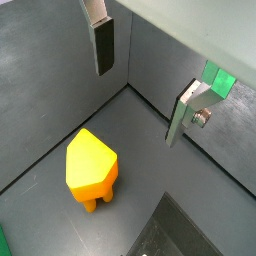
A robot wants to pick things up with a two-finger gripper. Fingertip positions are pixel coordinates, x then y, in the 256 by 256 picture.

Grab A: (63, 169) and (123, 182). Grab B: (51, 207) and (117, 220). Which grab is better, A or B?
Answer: A

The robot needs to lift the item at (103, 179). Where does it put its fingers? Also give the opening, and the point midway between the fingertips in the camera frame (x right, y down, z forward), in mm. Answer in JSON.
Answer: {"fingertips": [[62, 190], [121, 157]], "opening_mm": 88, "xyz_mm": [-45, 47, 224]}

